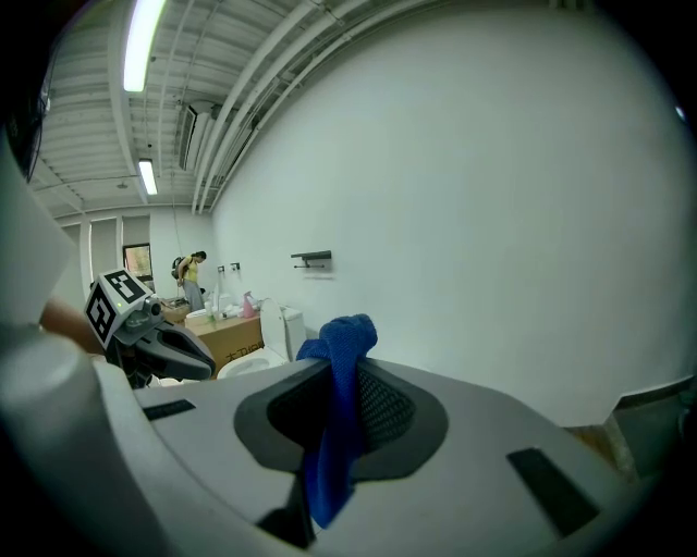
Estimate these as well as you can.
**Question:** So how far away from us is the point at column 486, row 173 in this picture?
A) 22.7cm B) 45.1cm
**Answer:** B)

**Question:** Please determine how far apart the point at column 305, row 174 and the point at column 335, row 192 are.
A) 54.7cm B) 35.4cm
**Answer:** B)

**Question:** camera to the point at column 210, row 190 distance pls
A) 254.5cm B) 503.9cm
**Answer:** A)

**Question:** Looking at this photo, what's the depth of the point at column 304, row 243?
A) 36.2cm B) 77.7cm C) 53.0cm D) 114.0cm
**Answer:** D)

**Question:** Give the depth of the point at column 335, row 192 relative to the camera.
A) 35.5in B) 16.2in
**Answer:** A)

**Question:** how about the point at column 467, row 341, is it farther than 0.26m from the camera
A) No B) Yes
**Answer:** B)

